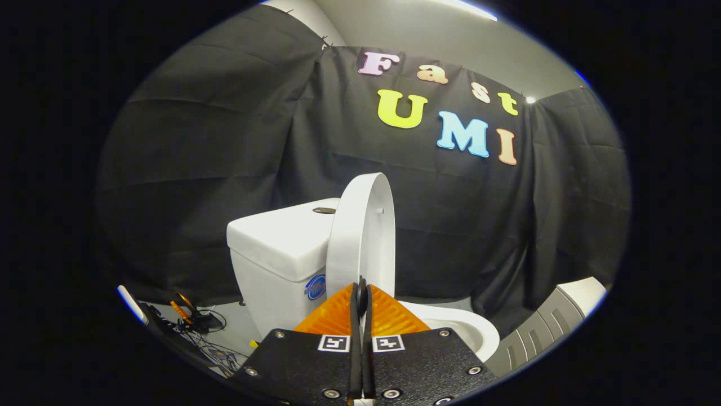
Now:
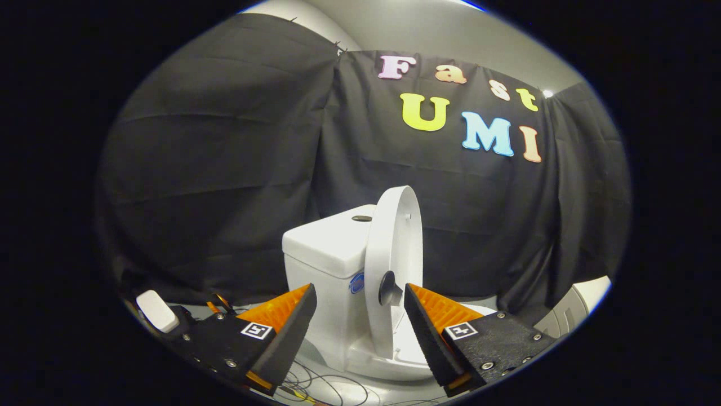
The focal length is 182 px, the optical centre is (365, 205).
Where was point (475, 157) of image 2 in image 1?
[450, 156]
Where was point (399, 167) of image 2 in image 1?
[370, 163]
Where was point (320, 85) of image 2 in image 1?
[297, 77]
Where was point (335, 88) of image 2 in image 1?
[313, 80]
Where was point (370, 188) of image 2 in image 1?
[339, 183]
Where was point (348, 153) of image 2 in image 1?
[318, 146]
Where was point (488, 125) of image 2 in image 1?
[464, 125]
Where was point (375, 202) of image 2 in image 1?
[341, 193]
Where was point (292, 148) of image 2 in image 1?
[260, 138]
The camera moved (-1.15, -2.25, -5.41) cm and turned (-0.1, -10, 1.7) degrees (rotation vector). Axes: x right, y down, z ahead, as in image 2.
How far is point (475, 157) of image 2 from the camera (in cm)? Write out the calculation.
Same point in image 1: (450, 156)
Lens distortion: too large to triangulate
Depth ≈ 96.8 cm
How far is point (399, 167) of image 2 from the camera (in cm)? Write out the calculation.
Same point in image 1: (370, 163)
Lens distortion: too large to triangulate
Depth ≈ 110.2 cm
